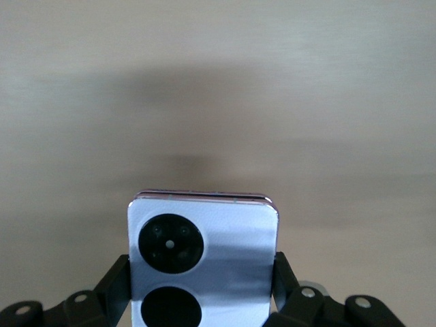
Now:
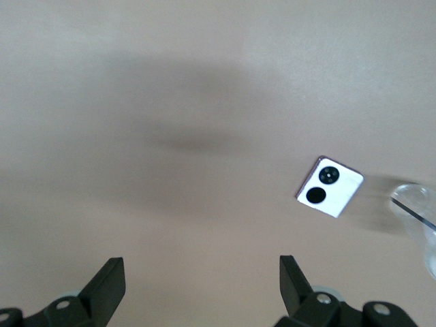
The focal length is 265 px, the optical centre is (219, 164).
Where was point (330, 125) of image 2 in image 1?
[378, 100]
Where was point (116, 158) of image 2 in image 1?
[31, 242]
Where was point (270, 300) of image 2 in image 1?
out of view
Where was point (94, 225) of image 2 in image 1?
out of view
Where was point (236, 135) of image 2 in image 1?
[214, 161]
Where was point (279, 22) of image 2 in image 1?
out of view
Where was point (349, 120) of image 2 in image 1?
[413, 83]
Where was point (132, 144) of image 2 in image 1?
[49, 216]
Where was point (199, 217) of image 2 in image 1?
hidden
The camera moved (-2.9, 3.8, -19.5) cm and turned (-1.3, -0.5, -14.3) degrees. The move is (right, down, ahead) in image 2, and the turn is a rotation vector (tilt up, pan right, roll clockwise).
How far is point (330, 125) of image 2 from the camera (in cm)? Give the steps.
In image 1: (378, 100)
Lens distortion: small
Corrected for the turn = (378, 100) rotated by (1.3, 0.5, 14.3) degrees = (394, 135)
Disparity in x = 394 - 330 = 64 px
Pixels from centre = 394 - 219 = 175 px
Depth = (focal length × move right - pixels from centre × move ahead) / disparity = (265 × (-2.9) - 175 × (-19.5)) / 64 = (-768.5 - (-3412.5)) / 64 = 2644 / 64 = 41.3 cm
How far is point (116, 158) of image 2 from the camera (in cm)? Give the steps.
In image 1: (31, 242)
Lens distortion: small
Corrected for the turn = (31, 242) rotated by (1.3, 0.5, 14.3) degrees = (23, 187)
Disparity in x = 23 - 116 = -93 px
Pixels from centre = 23 - 219 = -196 px
Depth = (focal length × move right - pixels from centre × move ahead) / disparity = (265 × (-2.9) - (-196) × (-19.5)) / (-93) = (-768.5 - 3822) / (-93) = -4590.5 / (-93) = 49.4 cm
